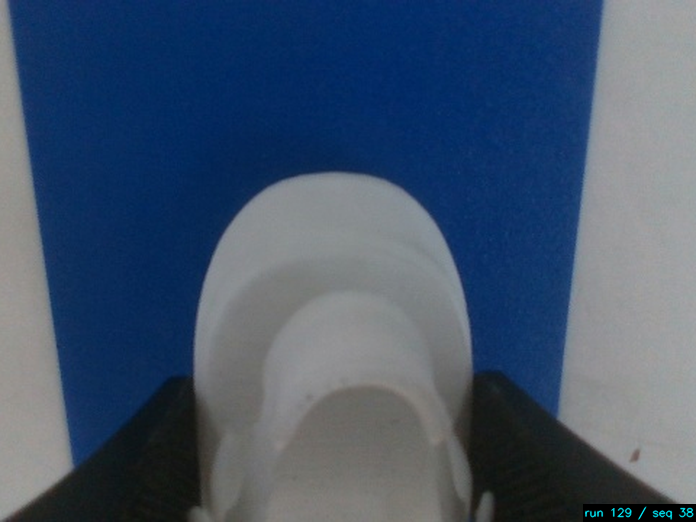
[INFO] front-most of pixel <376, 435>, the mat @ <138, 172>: pixel <376, 435>
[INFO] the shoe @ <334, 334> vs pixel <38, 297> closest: shoe @ <334, 334>
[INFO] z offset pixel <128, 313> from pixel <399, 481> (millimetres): 41
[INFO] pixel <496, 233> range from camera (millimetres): 127
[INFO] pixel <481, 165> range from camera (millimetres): 123
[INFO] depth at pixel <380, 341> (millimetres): 96
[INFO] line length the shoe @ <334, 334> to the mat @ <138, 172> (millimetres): 55
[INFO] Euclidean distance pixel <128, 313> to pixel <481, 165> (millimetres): 77
